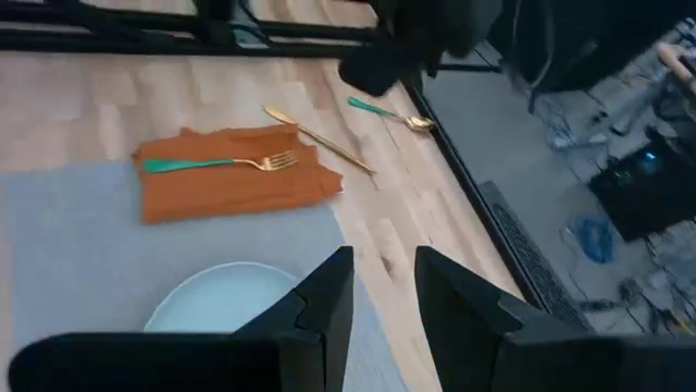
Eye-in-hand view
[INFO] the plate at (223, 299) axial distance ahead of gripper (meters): 0.240
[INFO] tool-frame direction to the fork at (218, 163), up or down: down
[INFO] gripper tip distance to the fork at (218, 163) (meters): 0.401
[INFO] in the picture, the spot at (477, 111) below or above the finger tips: above
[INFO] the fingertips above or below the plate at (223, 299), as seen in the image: above
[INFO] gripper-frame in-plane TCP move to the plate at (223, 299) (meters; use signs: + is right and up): -0.155, -0.195
